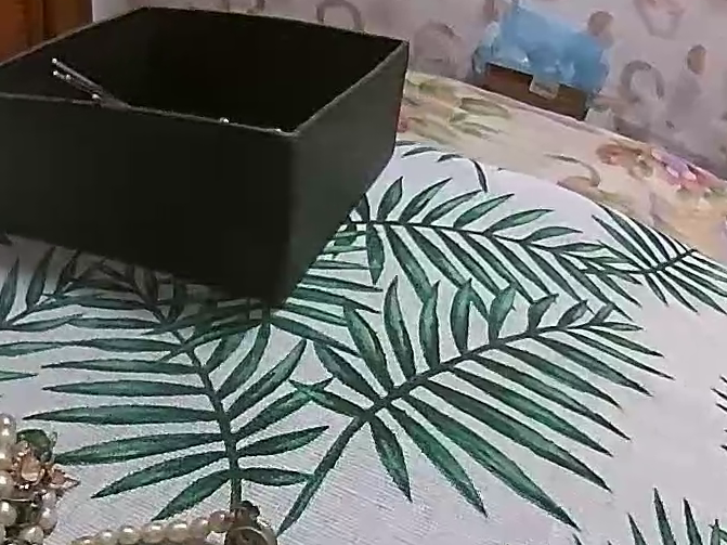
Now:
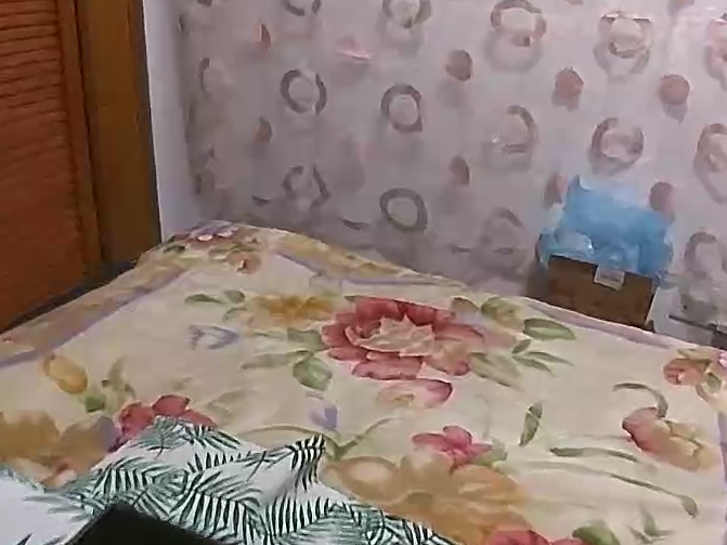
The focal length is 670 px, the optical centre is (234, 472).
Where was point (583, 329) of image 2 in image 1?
[518, 111]
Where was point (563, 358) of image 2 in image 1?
[499, 130]
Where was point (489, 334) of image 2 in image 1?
[426, 105]
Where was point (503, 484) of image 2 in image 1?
hidden
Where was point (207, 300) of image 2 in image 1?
hidden
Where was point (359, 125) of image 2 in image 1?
out of view
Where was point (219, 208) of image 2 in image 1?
hidden
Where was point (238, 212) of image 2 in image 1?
hidden
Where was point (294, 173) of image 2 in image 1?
out of view
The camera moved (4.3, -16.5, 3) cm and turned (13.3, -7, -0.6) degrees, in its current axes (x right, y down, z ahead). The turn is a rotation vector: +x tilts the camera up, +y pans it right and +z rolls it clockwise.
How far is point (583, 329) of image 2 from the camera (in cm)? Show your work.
Match in image 1: (518, 111)
Lens distortion: too large to triangulate
Depth ≈ 108.3 cm
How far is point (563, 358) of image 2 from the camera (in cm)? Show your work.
Match in image 1: (499, 130)
Lens distortion: too large to triangulate
Depth ≈ 101.9 cm
